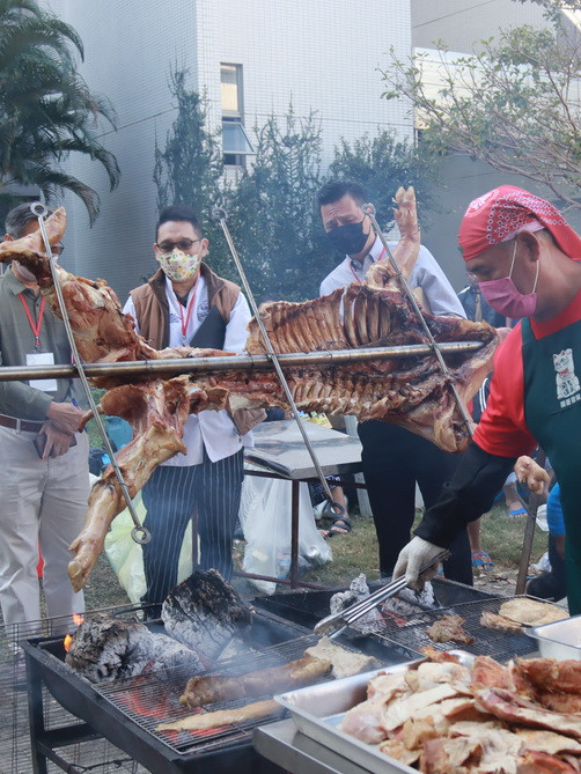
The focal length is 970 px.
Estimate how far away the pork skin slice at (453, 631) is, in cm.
323.8
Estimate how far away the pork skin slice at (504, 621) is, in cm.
329.3
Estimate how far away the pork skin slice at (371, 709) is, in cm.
199.8
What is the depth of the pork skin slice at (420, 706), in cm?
199.1
